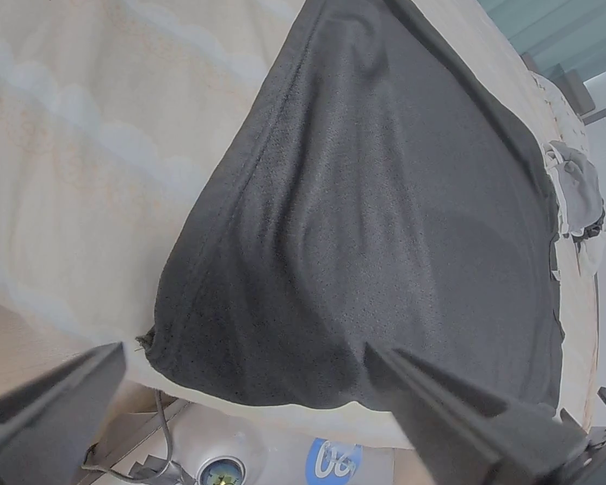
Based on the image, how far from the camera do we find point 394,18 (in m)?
0.249

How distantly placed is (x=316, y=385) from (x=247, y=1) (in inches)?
9.14

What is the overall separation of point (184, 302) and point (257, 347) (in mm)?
41

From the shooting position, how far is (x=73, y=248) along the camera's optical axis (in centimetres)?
8.3

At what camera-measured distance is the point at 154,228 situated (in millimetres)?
99

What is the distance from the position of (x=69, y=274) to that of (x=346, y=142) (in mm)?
155

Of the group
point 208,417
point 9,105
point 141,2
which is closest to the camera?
point 9,105

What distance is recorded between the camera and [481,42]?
0.524 meters

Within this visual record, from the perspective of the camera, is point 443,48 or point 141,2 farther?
point 443,48

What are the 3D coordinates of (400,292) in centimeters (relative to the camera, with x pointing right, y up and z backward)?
(6.0, -3.1, -17.6)

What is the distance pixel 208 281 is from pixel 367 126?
0.459ft

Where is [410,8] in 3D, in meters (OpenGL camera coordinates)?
(0.139, 0.259, -0.259)

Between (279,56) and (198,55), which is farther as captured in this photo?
(279,56)

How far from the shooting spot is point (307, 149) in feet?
0.477

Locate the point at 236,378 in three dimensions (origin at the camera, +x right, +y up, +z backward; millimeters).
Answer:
(-28, -63, -121)

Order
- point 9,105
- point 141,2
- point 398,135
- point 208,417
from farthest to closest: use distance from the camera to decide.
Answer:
point 208,417 > point 398,135 > point 141,2 > point 9,105

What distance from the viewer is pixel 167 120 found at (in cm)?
10.7

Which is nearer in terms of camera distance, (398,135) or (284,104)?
(284,104)

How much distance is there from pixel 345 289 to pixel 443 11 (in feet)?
1.864

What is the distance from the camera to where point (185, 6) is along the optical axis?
0.118 meters

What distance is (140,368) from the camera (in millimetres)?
104

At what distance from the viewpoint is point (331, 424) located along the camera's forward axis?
0.164m

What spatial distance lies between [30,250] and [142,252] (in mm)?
44
